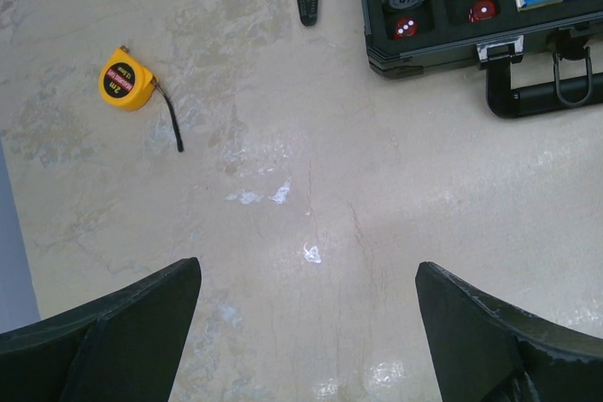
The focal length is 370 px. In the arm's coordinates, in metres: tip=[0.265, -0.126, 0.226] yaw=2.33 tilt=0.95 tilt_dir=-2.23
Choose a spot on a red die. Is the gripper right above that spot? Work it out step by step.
Red die: pixel (405, 30)
Where the gripper would land: (363, 252)
Offset right in the image: about 0.043 m
Offset up in the image: about 0.192 m
Image right, in the arm's axes = (cos(yaw), sin(yaw)) = (cos(2.33), sin(2.33)) = (-0.688, 0.725)
Image up, in the arm's axes = (-sin(yaw), cos(yaw)) = (-0.725, -0.688)
Move = offset right * image right + offset up * image up = 0.043 * (-0.688, 0.725) + 0.192 * (-0.725, -0.688) = (-0.169, -0.101) m
Target = tip + move = (0.265, -0.126) + (-0.169, -0.101) = (0.096, -0.227) m
Distance to move = sqrt((-0.169)^2 + (-0.101)^2) = 0.197 m
Lined up (within 0.02 m)? 0.197 >= 0.02, so no
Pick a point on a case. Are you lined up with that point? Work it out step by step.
Case: pixel (453, 43)
Where the gripper would land: (363, 252)
Offset right in the image: about 0.081 m
Offset up in the image: about 0.174 m
Image right, in the arm's axes = (cos(yaw), sin(yaw)) = (cos(2.33), sin(2.33)) = (-0.688, 0.725)
Image up, in the arm's axes = (-sin(yaw), cos(yaw)) = (-0.725, -0.688)
Move = offset right * image right + offset up * image up = 0.081 * (-0.688, 0.725) + 0.174 * (-0.725, -0.688) = (-0.182, -0.061) m
Target = tip + move = (0.265, -0.126) + (-0.182, -0.061) = (0.083, -0.187) m
Distance to move = sqrt((-0.182)^2 + (-0.061)^2) = 0.192 m
Lined up (within 0.02 m)? 0.192 >= 0.02, so no
